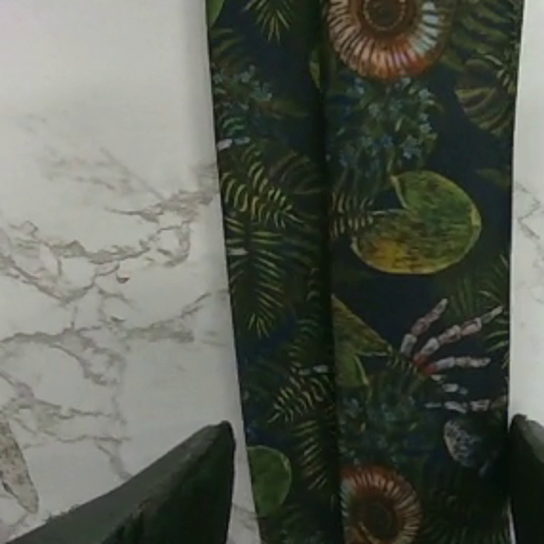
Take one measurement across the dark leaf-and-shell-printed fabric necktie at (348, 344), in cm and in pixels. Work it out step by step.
True size ≈ 5.4 cm
Endpoints: (236, 344), (508, 344)
Size in the image = 508 - 236 = 272 px
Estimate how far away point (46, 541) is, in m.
0.089
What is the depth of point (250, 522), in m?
0.161
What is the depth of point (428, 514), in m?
0.150
